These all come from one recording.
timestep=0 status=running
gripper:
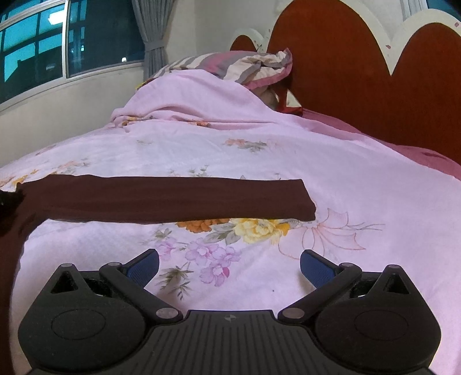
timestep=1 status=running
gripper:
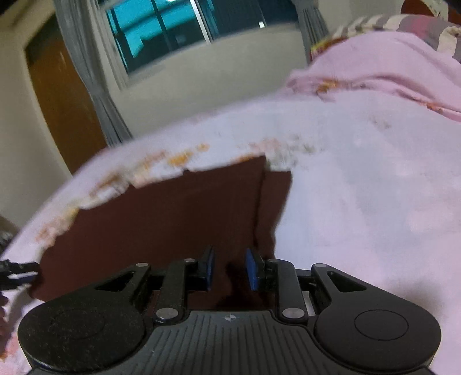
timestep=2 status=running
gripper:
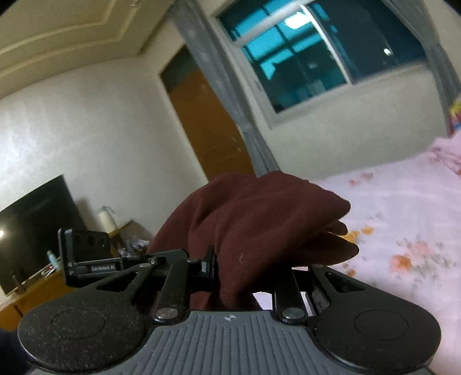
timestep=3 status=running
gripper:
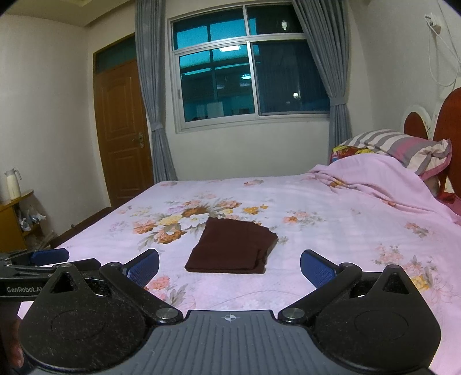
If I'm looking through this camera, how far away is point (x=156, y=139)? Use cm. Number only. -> 211.1
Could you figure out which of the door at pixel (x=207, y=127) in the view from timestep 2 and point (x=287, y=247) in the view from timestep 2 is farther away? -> door at pixel (x=207, y=127) in the view from timestep 2
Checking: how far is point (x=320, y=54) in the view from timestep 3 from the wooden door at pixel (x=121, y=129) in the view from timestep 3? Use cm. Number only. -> 237.3
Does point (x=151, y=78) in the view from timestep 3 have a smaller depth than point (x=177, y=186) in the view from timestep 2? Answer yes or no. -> Yes.
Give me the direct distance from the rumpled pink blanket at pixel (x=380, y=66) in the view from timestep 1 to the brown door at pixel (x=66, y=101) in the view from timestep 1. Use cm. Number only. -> 252.4
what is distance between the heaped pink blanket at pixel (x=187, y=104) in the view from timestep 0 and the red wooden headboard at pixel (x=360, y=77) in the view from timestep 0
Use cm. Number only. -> 60.6
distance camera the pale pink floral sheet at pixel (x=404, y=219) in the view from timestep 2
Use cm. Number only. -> 45.9
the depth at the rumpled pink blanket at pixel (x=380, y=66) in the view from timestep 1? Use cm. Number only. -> 36.4
